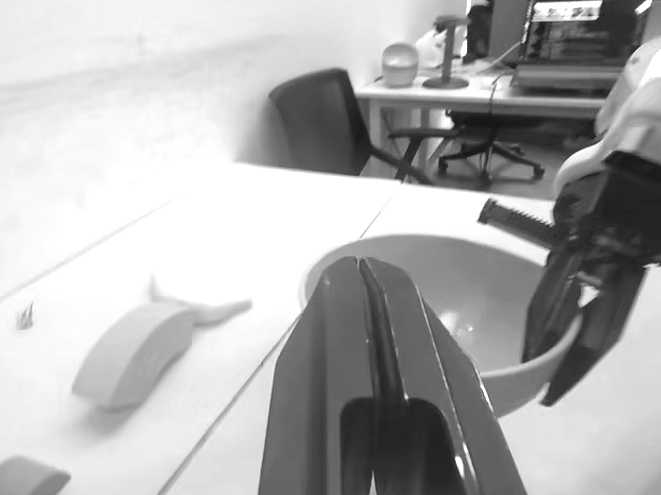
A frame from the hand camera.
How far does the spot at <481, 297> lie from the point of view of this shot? 26.5cm
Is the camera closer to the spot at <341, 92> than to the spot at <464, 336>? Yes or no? no
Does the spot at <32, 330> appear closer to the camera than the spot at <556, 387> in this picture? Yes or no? no
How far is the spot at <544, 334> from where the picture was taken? 18.3cm
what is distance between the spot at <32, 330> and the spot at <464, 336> 47.1cm
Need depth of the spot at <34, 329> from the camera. 47.3cm
